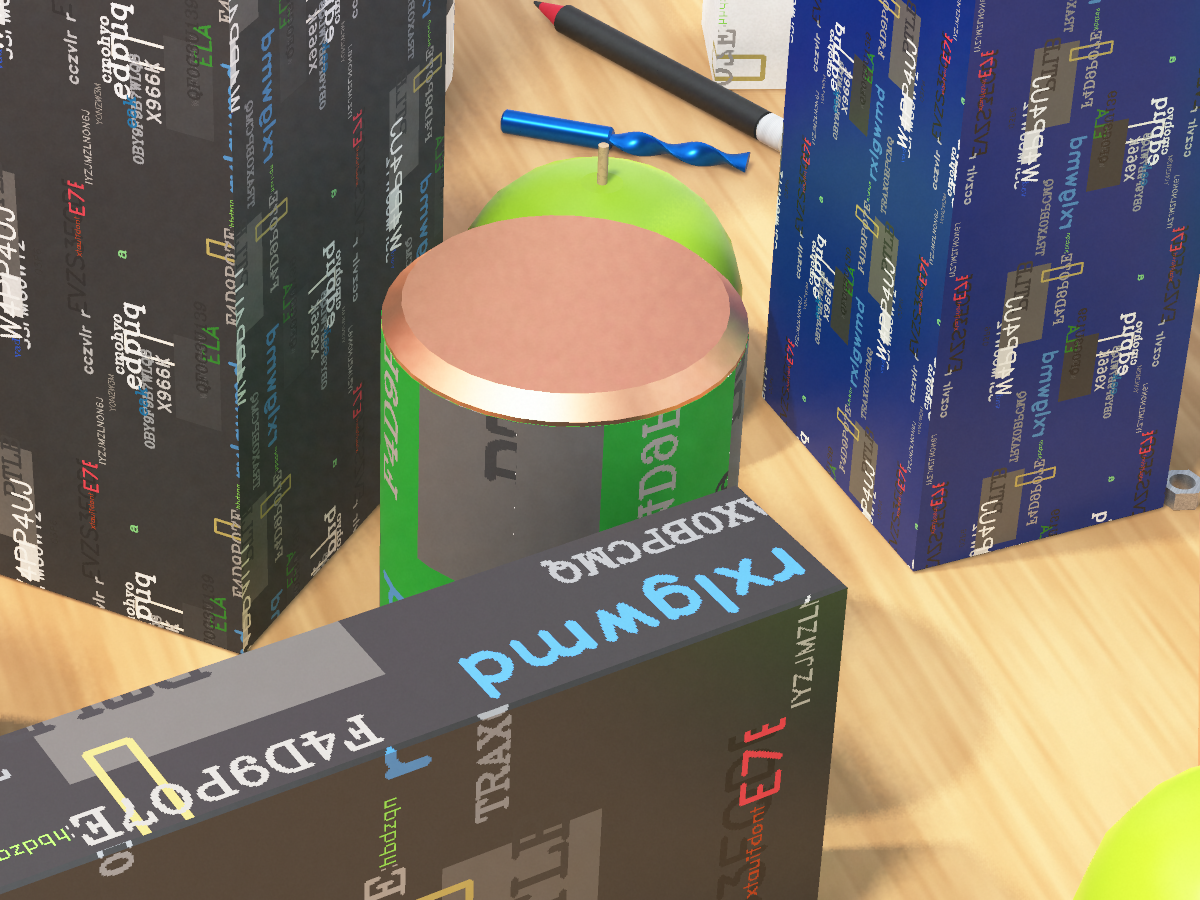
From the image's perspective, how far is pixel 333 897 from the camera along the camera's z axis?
65.1 centimetres

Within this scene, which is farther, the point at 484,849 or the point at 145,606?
the point at 145,606

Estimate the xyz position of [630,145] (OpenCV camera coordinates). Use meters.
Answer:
(0.008, -0.083, 0.996)

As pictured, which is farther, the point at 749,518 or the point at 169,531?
the point at 169,531

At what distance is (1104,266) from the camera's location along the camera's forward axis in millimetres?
819

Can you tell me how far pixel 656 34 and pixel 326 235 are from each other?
284mm

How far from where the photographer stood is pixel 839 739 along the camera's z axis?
797mm

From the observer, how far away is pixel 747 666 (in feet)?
2.231

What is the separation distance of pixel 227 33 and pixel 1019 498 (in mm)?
232

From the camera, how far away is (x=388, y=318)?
73.1cm

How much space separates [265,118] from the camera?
0.747 meters

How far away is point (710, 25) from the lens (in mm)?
1036

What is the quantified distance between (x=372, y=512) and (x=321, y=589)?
3.2 cm

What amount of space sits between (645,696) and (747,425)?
0.764ft

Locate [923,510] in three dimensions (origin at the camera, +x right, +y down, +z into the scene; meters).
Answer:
(0.074, 0.014, 0.837)

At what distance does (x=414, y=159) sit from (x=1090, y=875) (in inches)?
9.46

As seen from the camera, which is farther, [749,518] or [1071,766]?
[1071,766]

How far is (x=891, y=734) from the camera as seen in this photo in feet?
2.622

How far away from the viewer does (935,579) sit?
33.30 inches

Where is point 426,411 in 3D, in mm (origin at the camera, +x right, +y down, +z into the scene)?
(-34, -8, 718)

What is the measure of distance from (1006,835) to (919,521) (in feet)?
0.306
